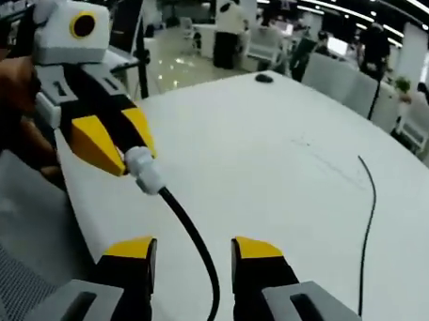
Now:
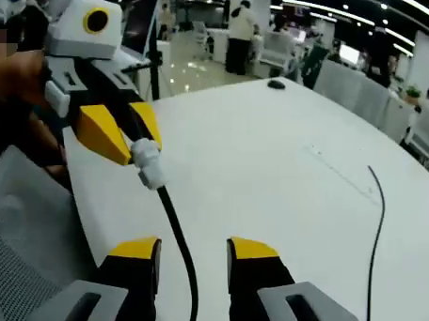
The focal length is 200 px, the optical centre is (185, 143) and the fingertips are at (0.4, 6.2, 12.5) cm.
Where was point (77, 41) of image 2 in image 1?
[65, 48]
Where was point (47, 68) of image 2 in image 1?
[36, 78]
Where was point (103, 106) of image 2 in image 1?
[94, 117]
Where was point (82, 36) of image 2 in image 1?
[69, 42]
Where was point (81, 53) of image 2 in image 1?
[70, 60]
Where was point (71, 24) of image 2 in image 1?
[57, 31]
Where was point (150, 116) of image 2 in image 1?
[143, 123]
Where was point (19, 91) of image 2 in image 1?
[10, 97]
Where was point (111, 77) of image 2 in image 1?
[101, 82]
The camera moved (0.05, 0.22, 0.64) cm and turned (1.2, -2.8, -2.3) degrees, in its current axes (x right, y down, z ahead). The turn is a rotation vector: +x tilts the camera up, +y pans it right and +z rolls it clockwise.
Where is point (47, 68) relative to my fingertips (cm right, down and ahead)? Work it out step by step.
In image 1: (36, 78)
Lens distortion: too large to triangulate
Estimated depth ≈ 13.7 cm
Right of the camera ≈ -12.3 cm
Down from the camera ≈ -6.7 cm
Offset = (right, down, depth) − fingertips = (-12.3, -6.7, 13.7) − (0.4, 6.2, 12.5) = (-12.7, -12.9, 1.2) cm
Would the fingertips close on that exact spot? no
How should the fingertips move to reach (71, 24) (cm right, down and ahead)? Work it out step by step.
In image 1: (57, 31)
Lens distortion: too large to triangulate
Estimated depth ≈ 13.5 cm
Right of the camera ≈ -10.4 cm
Down from the camera ≈ -10.8 cm
Offset = (right, down, depth) − fingertips = (-10.4, -10.8, 13.5) − (0.4, 6.2, 12.5) = (-10.8, -17.0, 1.0) cm
Would the fingertips close on that exact spot? no
